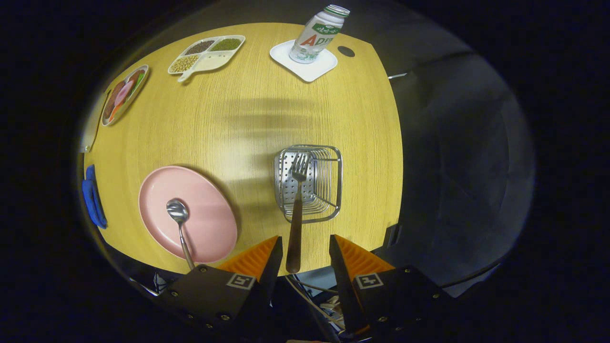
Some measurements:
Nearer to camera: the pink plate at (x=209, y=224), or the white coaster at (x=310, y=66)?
The pink plate
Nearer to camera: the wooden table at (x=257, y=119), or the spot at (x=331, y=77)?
The wooden table at (x=257, y=119)
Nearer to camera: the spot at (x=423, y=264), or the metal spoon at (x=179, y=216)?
The metal spoon at (x=179, y=216)
